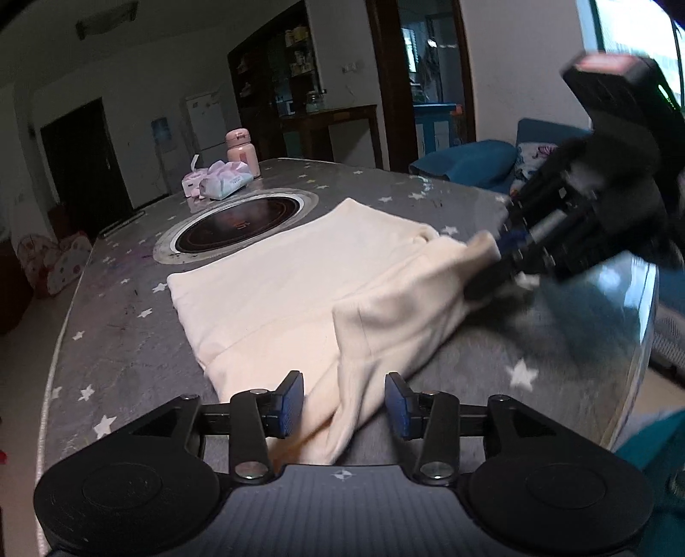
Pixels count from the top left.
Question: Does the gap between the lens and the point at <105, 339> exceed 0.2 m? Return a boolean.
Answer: true

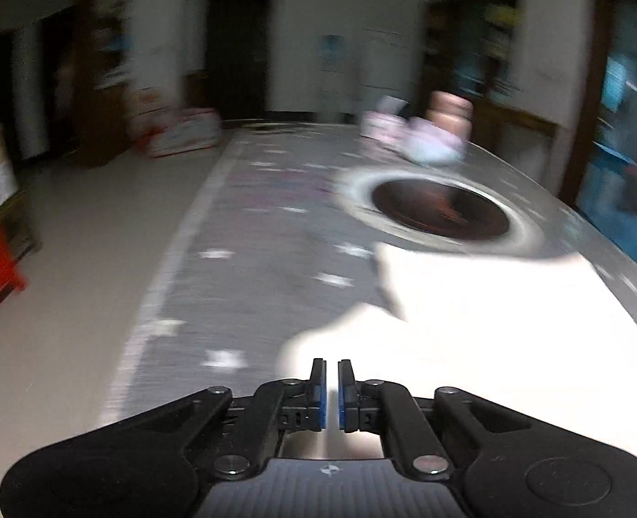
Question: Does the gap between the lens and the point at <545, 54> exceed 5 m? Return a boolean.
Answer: false

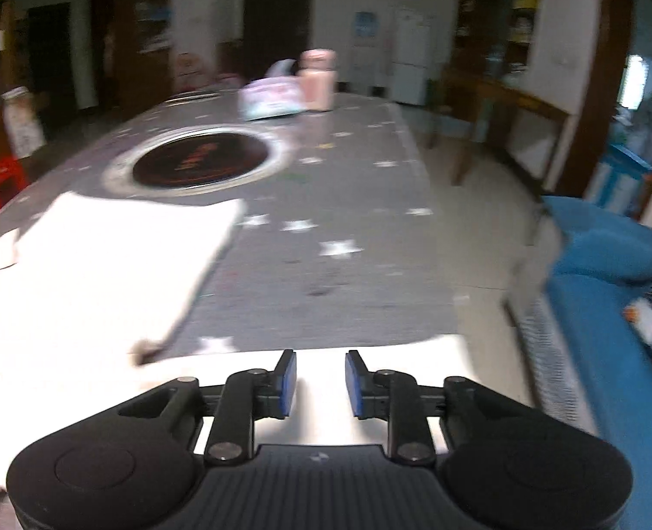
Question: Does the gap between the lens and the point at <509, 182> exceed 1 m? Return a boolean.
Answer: true

